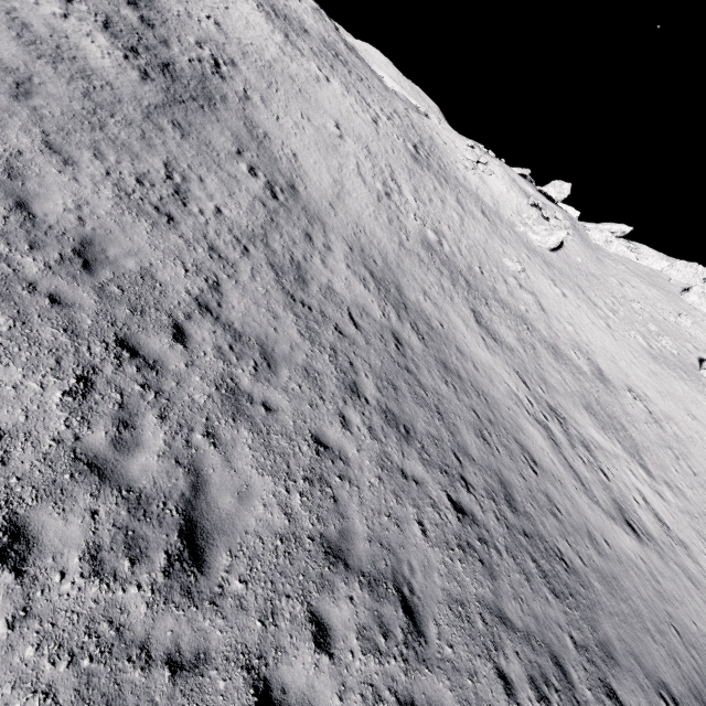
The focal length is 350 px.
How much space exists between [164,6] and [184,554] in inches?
916

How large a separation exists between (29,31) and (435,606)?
18.0 m

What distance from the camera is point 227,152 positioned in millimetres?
13102

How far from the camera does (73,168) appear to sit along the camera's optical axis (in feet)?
27.1

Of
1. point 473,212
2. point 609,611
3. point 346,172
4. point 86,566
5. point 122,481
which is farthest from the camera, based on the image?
point 473,212

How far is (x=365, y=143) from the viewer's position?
971 inches

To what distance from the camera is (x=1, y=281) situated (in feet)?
18.9

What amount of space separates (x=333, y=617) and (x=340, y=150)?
73.6 ft

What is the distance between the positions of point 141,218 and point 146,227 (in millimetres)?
311

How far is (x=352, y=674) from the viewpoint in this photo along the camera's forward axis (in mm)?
5203

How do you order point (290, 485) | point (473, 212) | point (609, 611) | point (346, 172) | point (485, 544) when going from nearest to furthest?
point (290, 485) → point (485, 544) → point (609, 611) → point (346, 172) → point (473, 212)

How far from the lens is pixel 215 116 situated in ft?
46.2

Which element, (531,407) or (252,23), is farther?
(252,23)

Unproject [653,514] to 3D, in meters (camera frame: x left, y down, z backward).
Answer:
(-13.77, 7.40, -16.17)

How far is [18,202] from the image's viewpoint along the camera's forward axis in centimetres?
686

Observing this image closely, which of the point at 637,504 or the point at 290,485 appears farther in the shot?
the point at 637,504

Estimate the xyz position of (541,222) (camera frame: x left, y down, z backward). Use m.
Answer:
(-20.36, -14.15, -38.22)

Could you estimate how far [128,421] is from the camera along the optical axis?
557 cm

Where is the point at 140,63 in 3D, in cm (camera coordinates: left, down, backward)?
(767, -1045, -1274)

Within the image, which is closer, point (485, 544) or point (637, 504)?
point (485, 544)

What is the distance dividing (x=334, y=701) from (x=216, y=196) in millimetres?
12308

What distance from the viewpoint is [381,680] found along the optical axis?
539 centimetres

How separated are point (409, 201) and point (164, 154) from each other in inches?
662
